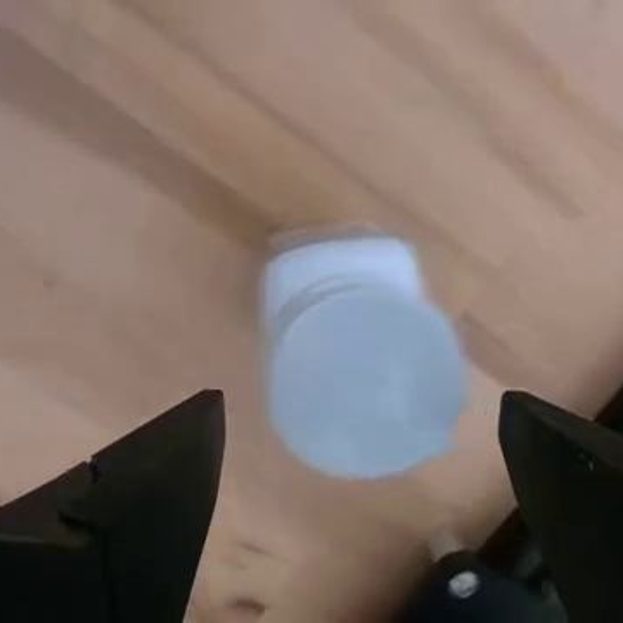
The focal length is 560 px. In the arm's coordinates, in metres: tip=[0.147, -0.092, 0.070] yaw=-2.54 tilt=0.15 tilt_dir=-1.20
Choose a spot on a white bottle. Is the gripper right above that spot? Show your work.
White bottle: at (364, 348)
Spot straight below the gripper: (370, 407)
Gap right in the image: about -0.002 m
Gap up in the image: about 0.012 m
Image right, in the arm's axes = (cos(yaw), sin(yaw)) = (cos(-2.54), sin(-2.54)) = (-0.824, -0.566)
Image up, in the arm's axes = (-sin(yaw), cos(yaw)) = (0.566, -0.824)
Move = gap right * image right + gap up * image up = -0.002 * (-0.824, -0.566) + 0.012 * (0.566, -0.824) = (0.008, -0.009) m
Target = tip + move = (0.147, -0.092) + (0.008, -0.009) = (0.155, -0.101) m
Distance to move = sqrt(0.008^2 + (-0.009)^2) = 0.012 m
Lined up (within 0.02 m)? 0.012 < 0.02, so yes
